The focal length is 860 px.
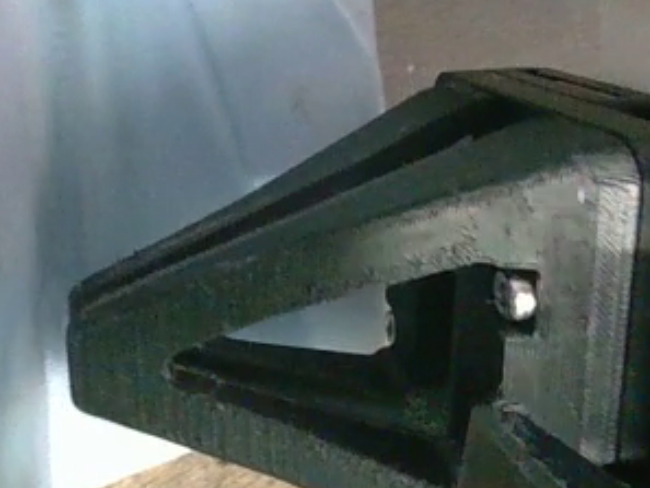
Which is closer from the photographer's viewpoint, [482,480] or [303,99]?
[482,480]

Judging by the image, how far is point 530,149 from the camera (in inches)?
4.68

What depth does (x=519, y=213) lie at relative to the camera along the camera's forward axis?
11.4cm

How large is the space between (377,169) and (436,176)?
0.020 metres

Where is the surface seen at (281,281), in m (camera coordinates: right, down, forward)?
(-0.006, 0.005, 0.121)

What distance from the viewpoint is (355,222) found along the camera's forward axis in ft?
0.390

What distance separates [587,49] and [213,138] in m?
0.171

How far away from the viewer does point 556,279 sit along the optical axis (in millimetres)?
117

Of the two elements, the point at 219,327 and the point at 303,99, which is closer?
the point at 219,327

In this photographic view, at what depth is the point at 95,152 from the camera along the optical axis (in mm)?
147

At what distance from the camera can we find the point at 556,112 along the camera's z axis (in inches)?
5.13

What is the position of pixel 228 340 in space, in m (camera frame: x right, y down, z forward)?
(-0.017, 0.016, 0.147)

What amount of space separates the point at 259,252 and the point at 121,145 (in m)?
0.045

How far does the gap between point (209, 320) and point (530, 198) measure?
4.7 centimetres

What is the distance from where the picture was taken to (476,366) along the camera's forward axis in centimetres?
13.0

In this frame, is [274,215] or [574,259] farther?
[274,215]

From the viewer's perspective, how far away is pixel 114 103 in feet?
0.491

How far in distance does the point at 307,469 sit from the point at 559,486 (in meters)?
0.060

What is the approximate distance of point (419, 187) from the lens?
0.121 metres

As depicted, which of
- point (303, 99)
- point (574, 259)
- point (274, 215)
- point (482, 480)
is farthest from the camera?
point (303, 99)

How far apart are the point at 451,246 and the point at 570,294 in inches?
0.64

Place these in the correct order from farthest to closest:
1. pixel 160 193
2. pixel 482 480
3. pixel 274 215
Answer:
1. pixel 160 193
2. pixel 274 215
3. pixel 482 480

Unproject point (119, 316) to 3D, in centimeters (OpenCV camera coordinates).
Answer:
(-3.0, 1.1, 12.4)
